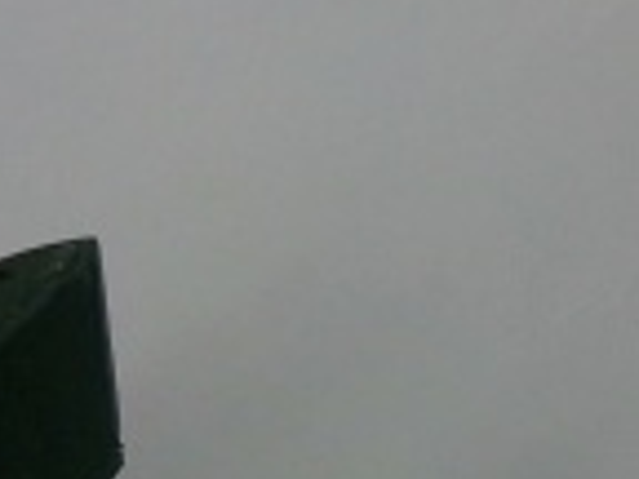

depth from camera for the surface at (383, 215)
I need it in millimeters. I'd estimate 267mm.
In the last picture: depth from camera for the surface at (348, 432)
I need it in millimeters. Around 221mm.
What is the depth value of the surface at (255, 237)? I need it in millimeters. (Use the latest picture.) It's about 264mm away.
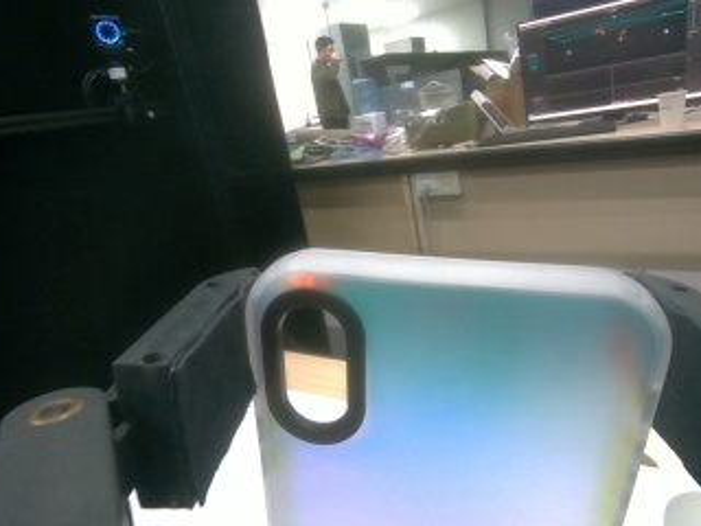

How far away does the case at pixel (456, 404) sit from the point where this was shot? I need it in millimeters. It's 83mm away.
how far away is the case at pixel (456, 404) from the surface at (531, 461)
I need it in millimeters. About 18mm apart.
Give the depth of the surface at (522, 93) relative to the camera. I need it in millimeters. 1697mm.
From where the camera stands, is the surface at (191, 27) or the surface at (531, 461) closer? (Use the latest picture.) The surface at (531, 461) sits closer.
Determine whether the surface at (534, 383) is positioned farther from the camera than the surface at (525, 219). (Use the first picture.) No.
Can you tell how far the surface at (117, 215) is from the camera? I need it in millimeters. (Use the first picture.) 274mm from the camera.
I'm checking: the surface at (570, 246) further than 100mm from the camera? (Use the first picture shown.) Yes.
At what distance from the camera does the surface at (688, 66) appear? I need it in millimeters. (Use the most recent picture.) Depth: 1410mm.
